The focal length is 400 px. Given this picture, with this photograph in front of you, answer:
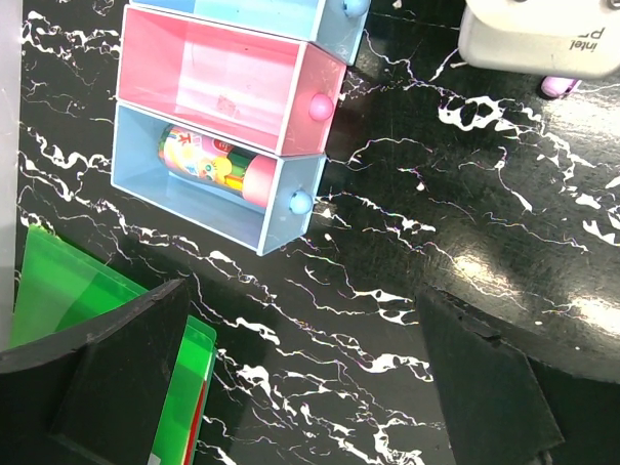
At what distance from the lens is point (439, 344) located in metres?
0.13

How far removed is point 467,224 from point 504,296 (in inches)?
2.39

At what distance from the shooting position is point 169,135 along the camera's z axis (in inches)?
13.79

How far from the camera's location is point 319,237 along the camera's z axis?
35.6 centimetres

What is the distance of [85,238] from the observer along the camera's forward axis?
0.49 m

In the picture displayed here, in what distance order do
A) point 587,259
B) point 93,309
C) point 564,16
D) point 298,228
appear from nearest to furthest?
point 564,16 < point 587,259 < point 298,228 < point 93,309

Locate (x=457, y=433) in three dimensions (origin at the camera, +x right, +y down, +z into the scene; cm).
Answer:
(4.1, 5.6, 11.0)

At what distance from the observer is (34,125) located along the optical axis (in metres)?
0.49

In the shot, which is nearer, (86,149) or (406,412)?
(406,412)

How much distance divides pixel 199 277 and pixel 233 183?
13.4cm

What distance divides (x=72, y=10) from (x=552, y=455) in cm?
55.2

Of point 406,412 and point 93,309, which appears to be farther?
point 93,309

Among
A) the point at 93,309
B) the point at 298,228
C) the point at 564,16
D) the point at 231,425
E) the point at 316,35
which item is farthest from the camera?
the point at 93,309

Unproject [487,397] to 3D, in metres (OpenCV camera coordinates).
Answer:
(0.041, 0.039, 0.092)

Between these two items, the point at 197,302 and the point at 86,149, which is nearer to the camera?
the point at 197,302

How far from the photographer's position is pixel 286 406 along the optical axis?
1.327ft

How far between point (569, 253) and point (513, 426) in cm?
24.2

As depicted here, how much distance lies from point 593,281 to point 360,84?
0.728 ft

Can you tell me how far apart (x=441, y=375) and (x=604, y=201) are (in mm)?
219

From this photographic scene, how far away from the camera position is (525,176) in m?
0.28

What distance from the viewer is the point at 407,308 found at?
0.33m

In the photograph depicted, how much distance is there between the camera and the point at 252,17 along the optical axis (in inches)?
13.45

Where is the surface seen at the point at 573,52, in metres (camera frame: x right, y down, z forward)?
(0.065, -0.044, 0.098)
